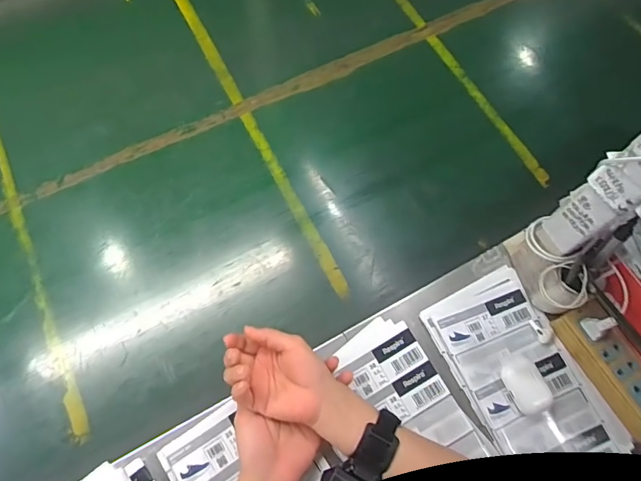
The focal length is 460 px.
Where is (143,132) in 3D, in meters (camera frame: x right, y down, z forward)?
(-0.264, -0.162, 0.689)

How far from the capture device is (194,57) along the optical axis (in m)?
0.75

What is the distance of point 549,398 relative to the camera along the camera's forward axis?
0.52 meters

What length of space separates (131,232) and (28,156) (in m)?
0.20

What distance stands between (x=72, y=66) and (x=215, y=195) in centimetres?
33.6

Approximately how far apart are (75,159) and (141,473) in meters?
0.43

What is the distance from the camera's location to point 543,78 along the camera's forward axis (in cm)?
117.5

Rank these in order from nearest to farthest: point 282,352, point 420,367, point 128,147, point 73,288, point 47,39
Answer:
point 282,352 < point 420,367 < point 73,288 < point 128,147 < point 47,39

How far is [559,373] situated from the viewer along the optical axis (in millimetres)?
543

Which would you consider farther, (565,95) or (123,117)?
(565,95)

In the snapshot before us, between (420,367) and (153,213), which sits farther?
(153,213)

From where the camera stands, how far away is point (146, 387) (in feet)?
1.80

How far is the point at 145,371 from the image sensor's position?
1.823 feet

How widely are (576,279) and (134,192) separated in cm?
56.4

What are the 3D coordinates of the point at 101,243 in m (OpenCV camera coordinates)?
(-0.291, 0.004, 0.613)

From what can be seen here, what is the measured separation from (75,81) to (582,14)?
99.0cm

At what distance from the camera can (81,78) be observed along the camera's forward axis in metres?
0.72

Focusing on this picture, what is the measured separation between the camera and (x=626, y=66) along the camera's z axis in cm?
89.3

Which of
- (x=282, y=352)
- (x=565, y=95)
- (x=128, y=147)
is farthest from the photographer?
(x=565, y=95)

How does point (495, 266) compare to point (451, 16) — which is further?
point (451, 16)

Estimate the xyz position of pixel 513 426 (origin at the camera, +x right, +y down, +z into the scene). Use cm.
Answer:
(21.3, 20.5, 50.8)

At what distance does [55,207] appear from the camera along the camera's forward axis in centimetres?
63.2

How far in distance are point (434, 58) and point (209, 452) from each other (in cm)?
68.3
